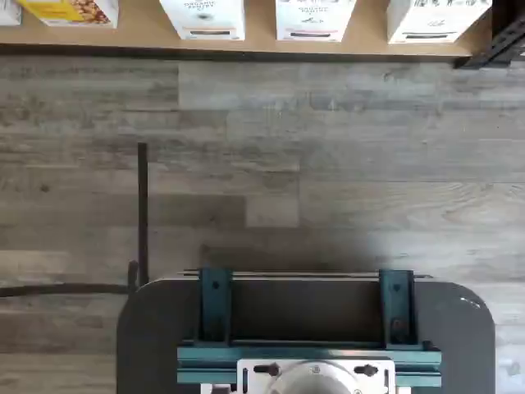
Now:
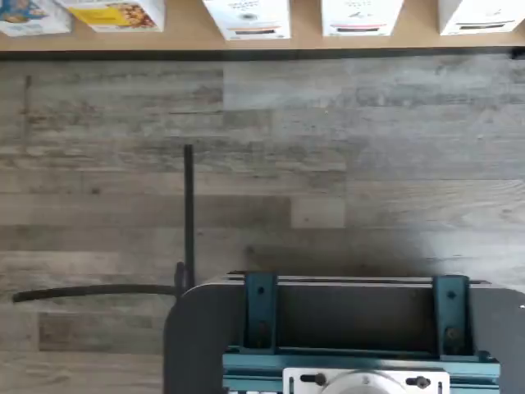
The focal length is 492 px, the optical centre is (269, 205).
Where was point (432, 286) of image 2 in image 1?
[379, 279]
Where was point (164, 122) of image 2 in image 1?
[117, 120]
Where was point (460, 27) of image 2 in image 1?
[406, 36]
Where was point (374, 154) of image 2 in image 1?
[326, 156]
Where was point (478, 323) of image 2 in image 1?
[421, 314]
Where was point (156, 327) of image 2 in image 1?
[108, 326]
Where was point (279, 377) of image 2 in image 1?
[233, 368]
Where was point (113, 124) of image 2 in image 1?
[64, 120]
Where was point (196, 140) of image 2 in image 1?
[150, 139]
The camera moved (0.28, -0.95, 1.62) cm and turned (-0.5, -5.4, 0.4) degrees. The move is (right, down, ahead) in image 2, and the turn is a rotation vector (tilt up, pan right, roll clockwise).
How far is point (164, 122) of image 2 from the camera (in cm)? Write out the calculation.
Match in image 1: (117, 120)
Lens distortion: small
Corrected for the turn = (117, 120) rotated by (0.5, 5.4, -0.4) degrees = (166, 119)
Parallax in y = 119 − 122 = -3 px, too small to triangulate
Depth by eye ≈ 100.6 cm
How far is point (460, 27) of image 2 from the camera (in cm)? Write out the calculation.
Match in image 1: (406, 36)
Lens distortion: small
Corrected for the turn = (406, 36) rotated by (0.5, 5.4, -0.4) degrees = (457, 25)
Parallax in x = 457 − 460 = -3 px, too small to triangulate
Depth by eye ≈ 82.8 cm
